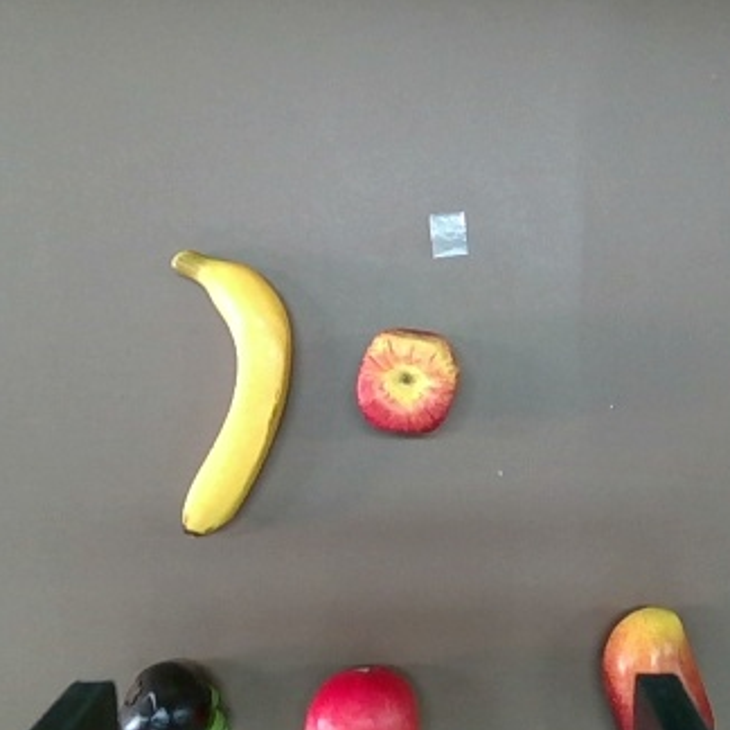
How wide must the gripper open to fit around the apple seen at 408,379 (cm)? Reply in plain English.
Answer:
Maybe 6.2cm.
Say how far the apple seen at 408,379 is from the banana seen at 253,312. (in cm) Reply in plain English.
Answer:
They're about 11.5cm apart.
